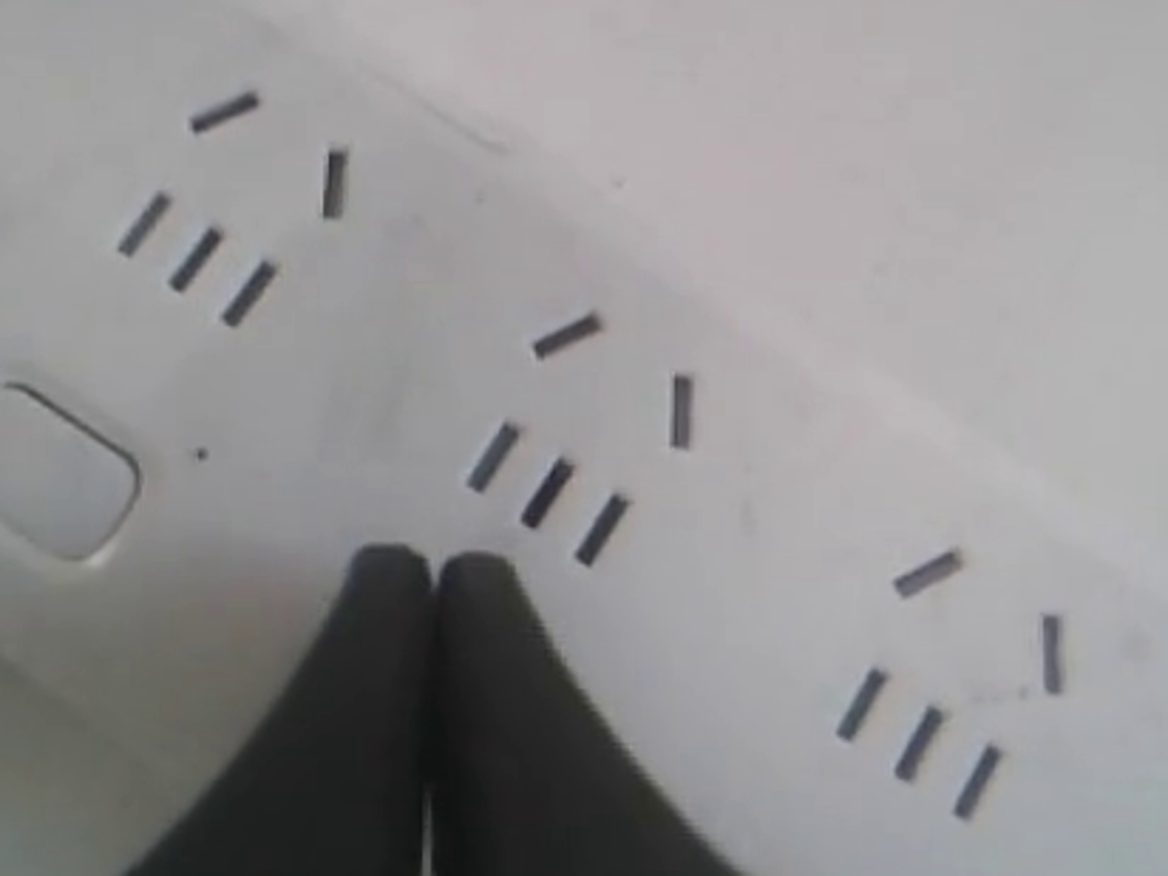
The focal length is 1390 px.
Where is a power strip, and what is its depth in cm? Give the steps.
Location: (97, 301)
Edge pixels: (137, 752), (497, 155)
Size in pixels = √((497 − 137)² + (752 − 155)²) = 697 px
Real size ≈ 7.1 cm
Depth = focal length × real size ÷ size in pixels = 1390 × 7.1 ÷ 697 = 14.2 cm
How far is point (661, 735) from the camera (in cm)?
13.6
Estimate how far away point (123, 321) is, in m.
0.143
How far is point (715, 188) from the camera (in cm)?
17.3
